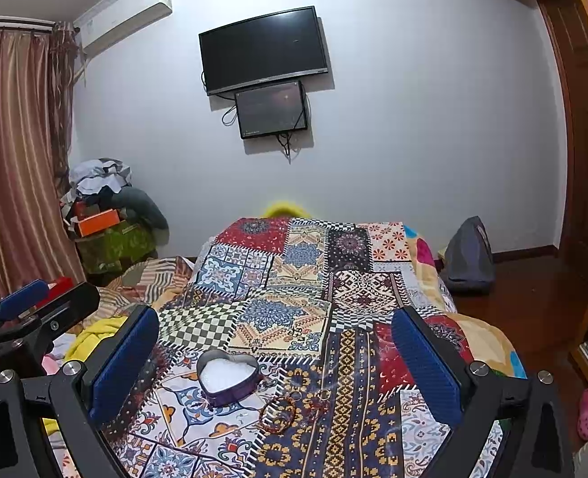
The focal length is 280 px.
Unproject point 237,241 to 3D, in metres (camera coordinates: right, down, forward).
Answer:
(-0.191, 0.008, 0.927)

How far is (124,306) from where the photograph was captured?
3.009 ft

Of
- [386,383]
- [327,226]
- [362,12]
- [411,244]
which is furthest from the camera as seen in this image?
[362,12]

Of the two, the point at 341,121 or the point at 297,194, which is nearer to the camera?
the point at 341,121

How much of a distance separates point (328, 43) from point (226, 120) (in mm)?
783

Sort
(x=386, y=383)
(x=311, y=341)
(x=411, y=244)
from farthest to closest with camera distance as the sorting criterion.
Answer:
(x=411, y=244) → (x=311, y=341) → (x=386, y=383)

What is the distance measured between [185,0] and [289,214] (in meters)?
1.698

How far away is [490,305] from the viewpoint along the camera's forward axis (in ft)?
4.106

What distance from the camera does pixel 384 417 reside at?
0.887 ft

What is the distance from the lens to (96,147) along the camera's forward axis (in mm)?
1735

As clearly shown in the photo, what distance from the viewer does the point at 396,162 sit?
58.67 inches

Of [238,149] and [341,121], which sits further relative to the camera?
[238,149]

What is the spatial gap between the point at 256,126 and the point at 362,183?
69.2cm

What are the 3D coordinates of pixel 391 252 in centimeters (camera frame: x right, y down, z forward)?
(31.1, 4.2, 84.7)

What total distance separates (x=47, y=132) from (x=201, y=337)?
7.117 feet

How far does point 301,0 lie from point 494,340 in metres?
1.819

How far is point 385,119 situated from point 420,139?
24.2 centimetres

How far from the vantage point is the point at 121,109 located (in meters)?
1.604

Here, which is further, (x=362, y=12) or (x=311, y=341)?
(x=362, y=12)

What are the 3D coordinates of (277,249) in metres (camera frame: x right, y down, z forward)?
(-0.053, 0.036, 0.916)

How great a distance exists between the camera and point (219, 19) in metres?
1.302

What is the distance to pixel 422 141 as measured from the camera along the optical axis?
4.646 feet

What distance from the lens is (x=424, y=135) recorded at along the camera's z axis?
1.402 meters
